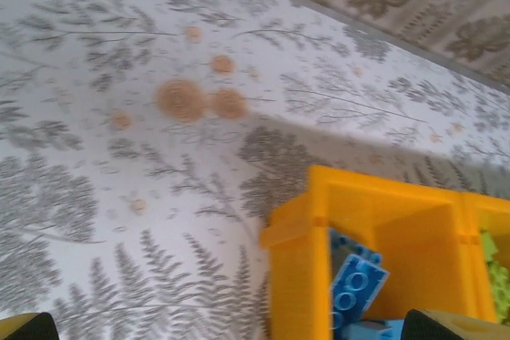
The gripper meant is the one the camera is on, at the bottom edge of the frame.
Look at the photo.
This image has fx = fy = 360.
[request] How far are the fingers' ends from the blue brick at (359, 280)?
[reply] approximately 0.177m
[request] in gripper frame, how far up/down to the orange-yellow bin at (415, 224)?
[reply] 0.062m down
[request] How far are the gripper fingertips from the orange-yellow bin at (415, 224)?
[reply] approximately 0.225m
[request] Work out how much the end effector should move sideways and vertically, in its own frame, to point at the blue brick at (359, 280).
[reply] 0.092m right, 0.085m down
